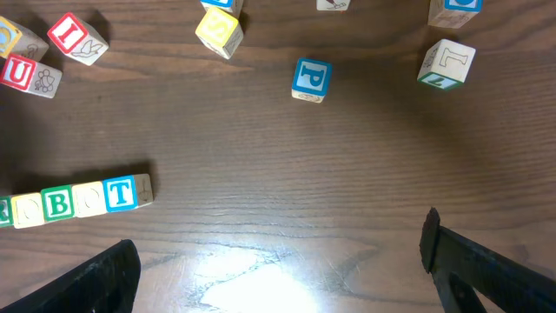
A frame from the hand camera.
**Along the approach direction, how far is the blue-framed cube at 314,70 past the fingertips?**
Close to 18.3 centimeters.

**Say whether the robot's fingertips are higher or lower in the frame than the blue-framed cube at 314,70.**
The robot's fingertips are lower in the frame.

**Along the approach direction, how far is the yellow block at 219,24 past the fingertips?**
Close to 20.5 centimeters.

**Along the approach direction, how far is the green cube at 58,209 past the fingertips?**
Close to 13.9 centimeters.

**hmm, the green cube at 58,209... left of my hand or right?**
Left, judging by the image.

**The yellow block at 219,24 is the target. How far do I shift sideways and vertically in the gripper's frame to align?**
Aligning the claw with the yellow block at 219,24 in gripper coordinates takes 5.2 centimeters to the left and 7.3 centimeters up.

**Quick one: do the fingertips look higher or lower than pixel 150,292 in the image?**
The fingertips are higher in the image.

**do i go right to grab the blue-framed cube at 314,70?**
Yes

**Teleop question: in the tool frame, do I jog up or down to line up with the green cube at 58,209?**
In gripper coordinates, the vertical direction toward the green cube at 58,209 is down.

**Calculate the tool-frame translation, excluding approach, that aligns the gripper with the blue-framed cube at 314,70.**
Shift 3.3 centimeters to the right and 3.6 centimeters up.

